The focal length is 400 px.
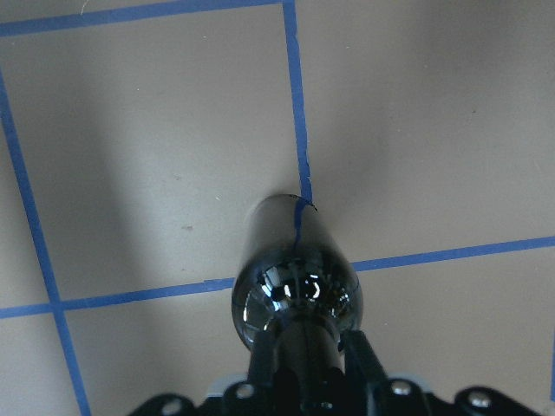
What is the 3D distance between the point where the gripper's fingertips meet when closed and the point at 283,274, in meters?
0.05

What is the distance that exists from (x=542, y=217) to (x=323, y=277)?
0.28 meters

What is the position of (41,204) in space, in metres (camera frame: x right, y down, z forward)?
(-0.205, -0.003, 0.347)

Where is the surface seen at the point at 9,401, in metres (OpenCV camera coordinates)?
(-0.264, 0.190, 0.391)

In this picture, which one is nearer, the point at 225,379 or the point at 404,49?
the point at 404,49

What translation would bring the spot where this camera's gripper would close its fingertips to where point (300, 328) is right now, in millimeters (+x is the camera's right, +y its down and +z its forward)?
(-3, -6, 12)

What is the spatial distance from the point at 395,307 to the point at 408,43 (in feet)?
0.78

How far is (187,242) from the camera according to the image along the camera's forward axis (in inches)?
14.27

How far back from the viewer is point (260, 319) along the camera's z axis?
19.4 cm

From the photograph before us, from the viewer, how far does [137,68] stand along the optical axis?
1.068 feet

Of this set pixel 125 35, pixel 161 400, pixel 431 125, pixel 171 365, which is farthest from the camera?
pixel 171 365

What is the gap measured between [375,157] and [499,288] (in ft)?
0.59

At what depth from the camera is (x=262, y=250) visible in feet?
0.73

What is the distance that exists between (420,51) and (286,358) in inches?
11.18

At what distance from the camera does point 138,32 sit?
319 millimetres

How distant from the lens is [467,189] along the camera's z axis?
36.5 cm

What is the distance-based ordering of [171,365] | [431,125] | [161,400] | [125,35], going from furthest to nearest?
[171,365] → [431,125] → [125,35] → [161,400]

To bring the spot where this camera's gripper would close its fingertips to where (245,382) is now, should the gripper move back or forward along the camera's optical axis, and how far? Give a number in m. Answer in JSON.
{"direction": "back", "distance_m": 0.045}

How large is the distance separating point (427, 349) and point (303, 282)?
0.27 m

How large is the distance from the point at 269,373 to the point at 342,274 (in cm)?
9.4

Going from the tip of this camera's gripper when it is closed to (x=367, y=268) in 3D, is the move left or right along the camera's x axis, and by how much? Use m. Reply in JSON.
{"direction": "right", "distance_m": 0.071}

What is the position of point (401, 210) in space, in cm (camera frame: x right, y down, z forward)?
(11.0, 0.2, 36.6)

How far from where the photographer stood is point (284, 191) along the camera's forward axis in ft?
1.17

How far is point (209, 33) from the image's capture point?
322 mm

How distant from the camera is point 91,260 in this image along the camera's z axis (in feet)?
1.19

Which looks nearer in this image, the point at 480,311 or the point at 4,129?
the point at 4,129

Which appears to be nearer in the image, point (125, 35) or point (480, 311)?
point (125, 35)
